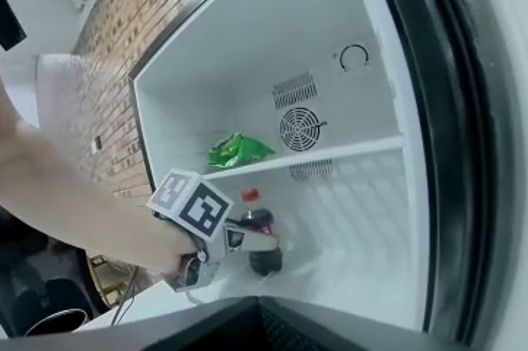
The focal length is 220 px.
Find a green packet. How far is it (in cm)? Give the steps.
Pixel: (235, 152)
Edges: (209, 155), (265, 144)
Apparent size = √((265 - 209)² + (155 - 144)²) = 57 px
True size ≈ 10.4 cm
Depth = focal length × true size / apparent size = 220 × 10.4 / 57 = 40.1 cm
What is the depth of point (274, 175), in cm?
46.0
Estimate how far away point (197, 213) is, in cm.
26.7
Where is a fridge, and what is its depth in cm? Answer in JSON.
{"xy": [413, 53], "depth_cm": 9.9}
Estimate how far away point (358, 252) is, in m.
0.377
